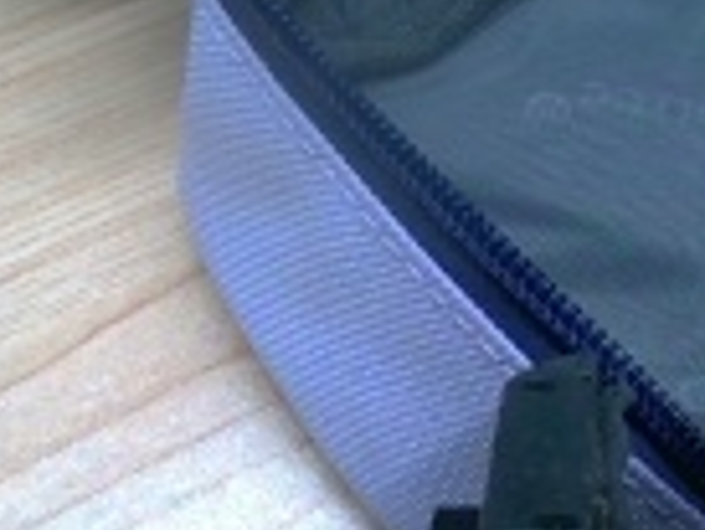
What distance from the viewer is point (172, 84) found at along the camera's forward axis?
7.01 inches

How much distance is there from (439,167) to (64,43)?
6.9 cm

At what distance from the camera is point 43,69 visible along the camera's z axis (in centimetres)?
18.3

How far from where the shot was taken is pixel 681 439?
8.9 cm

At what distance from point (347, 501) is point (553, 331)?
0.165ft

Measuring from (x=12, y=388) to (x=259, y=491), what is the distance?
0.115 ft

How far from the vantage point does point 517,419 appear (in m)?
0.082

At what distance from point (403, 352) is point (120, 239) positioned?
0.070 metres

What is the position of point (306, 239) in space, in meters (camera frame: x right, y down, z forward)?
(-0.004, -0.002, 0.108)

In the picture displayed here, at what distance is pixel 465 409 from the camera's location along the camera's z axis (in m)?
0.097

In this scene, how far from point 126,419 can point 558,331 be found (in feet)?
0.229

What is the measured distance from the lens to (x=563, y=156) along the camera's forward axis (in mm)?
148

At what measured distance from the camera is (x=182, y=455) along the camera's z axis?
5.48 inches

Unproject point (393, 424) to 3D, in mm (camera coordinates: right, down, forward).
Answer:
(4, 15, 106)

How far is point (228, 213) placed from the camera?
4.85 inches

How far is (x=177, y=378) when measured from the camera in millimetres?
146

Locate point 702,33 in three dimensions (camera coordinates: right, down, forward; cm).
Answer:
(5.1, -3.4, 16.2)
